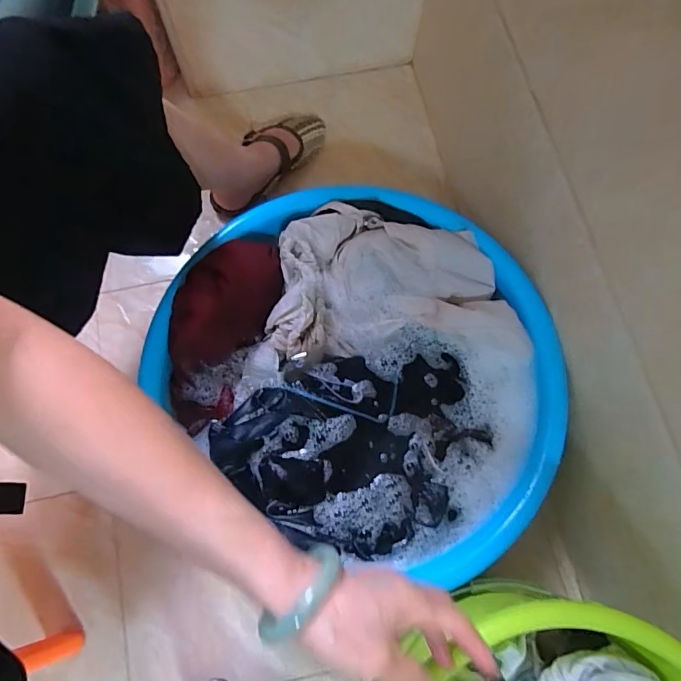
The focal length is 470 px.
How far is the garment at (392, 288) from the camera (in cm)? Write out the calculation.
Edges: (266, 341), (520, 324)
Physical size ≈ 31.9 cm
Size in the image = √((520 − 266)² + (341 − 324)²) = 255 px
Distance = focal length × physical size ÷ size in the image = 470 × 31.9 ÷ 255 = 58.8 cm
